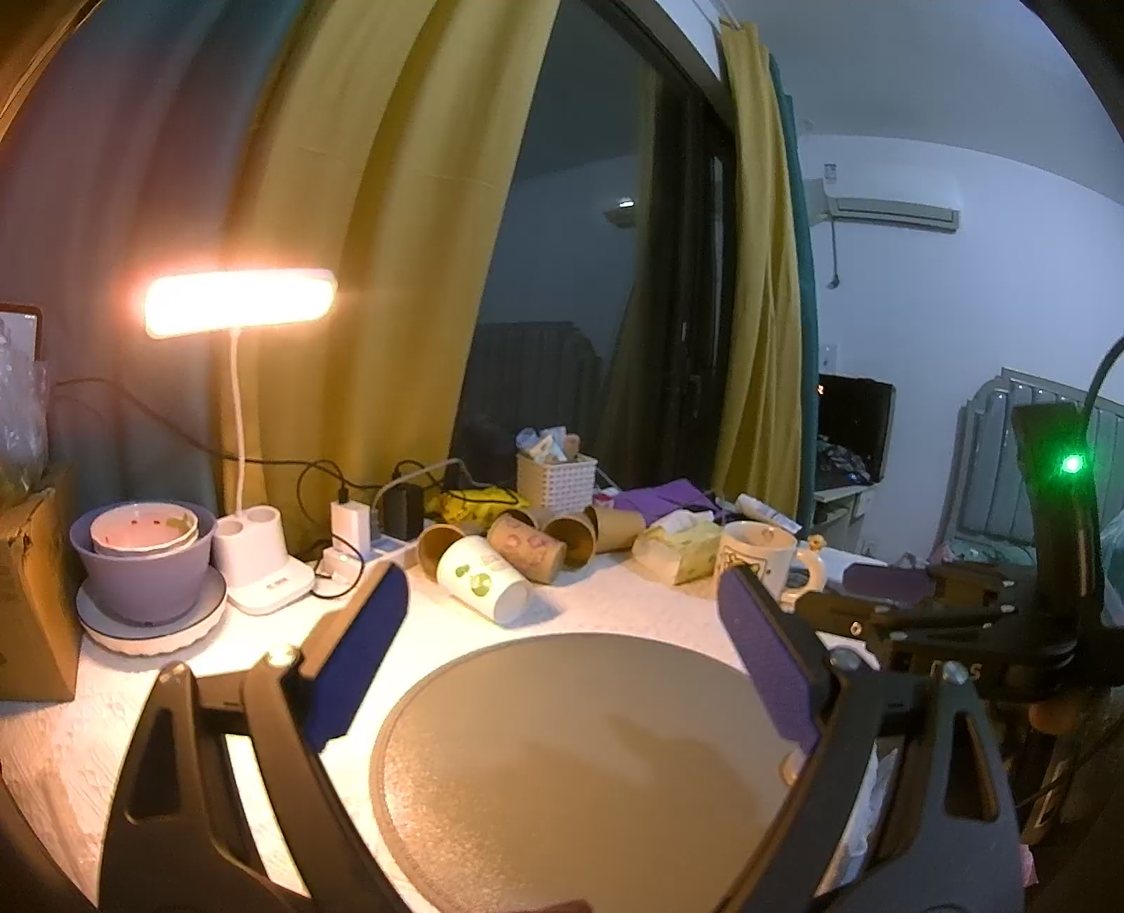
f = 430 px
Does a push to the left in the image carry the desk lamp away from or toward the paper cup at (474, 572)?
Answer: away from
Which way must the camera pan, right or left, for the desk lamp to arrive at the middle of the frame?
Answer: left
